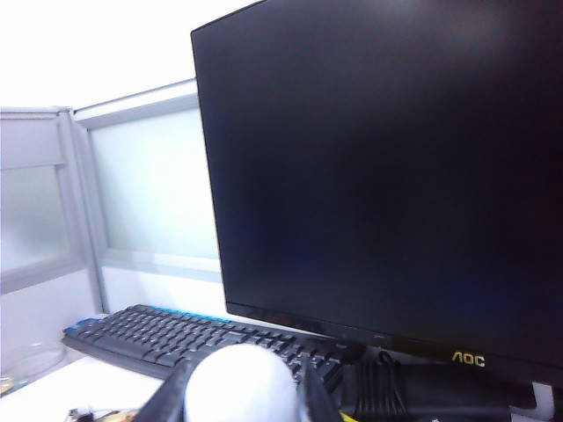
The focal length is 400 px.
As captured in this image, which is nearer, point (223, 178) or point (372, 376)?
point (372, 376)

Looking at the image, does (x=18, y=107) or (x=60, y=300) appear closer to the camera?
(x=18, y=107)

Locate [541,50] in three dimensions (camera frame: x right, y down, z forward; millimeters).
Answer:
(160, -100, 252)

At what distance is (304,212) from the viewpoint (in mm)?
381

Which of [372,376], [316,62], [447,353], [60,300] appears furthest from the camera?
[60,300]

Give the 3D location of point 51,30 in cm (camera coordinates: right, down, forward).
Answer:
(-48.2, -36.8, 82.1)

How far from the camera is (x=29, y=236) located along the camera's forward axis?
74.2cm

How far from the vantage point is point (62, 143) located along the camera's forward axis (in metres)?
0.756

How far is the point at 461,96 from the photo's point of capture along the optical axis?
0.930ft

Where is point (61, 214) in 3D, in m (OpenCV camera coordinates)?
(-0.441, 0.009, 0.786)

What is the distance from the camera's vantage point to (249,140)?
15.99 inches

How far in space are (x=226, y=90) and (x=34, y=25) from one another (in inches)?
27.65

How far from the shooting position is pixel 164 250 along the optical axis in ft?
2.288

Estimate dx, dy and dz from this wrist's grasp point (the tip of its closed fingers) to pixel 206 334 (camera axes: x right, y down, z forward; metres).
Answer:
(-0.101, 0.135, 0.456)

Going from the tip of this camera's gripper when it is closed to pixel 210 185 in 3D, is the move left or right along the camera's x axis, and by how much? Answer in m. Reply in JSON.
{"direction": "left", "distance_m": 0.077}

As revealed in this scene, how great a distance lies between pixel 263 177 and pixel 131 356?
0.307 meters

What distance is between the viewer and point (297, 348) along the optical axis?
48.2 centimetres

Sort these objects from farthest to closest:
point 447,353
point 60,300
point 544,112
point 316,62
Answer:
point 60,300
point 316,62
point 447,353
point 544,112

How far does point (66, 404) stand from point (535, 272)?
1.642ft

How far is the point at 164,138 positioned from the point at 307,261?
0.371 metres

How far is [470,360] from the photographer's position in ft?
1.018

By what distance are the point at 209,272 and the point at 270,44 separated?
1.206 feet

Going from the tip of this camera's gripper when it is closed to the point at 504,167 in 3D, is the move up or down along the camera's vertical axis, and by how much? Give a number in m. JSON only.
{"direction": "up", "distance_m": 0.066}

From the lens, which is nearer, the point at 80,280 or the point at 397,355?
the point at 397,355

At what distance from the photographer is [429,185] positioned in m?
0.306

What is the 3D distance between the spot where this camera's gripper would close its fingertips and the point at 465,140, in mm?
250

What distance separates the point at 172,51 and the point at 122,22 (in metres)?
0.136
